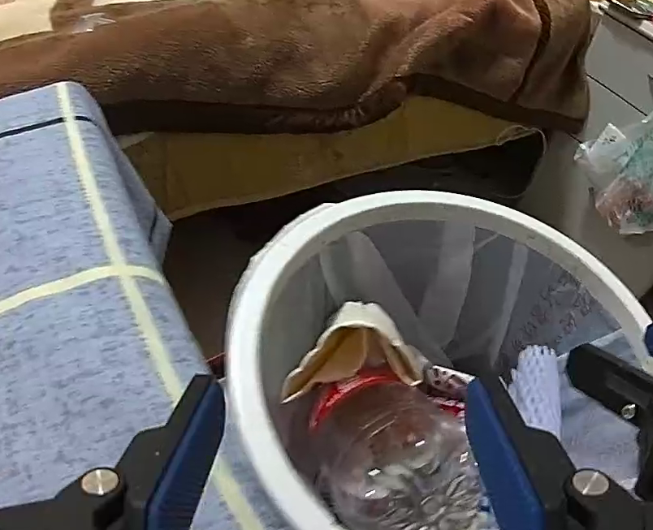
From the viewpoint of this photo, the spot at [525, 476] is 3.1 in away.
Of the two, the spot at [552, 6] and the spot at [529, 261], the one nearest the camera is the spot at [529, 261].
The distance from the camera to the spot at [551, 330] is 12.1 in.
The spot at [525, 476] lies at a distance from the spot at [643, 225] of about 36.3 in.
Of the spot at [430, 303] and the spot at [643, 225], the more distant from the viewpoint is the spot at [643, 225].
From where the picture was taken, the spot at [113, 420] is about 6.8 in away.
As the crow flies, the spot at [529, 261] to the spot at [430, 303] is 3.0 in.
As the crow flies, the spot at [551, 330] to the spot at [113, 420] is 10.6 in.
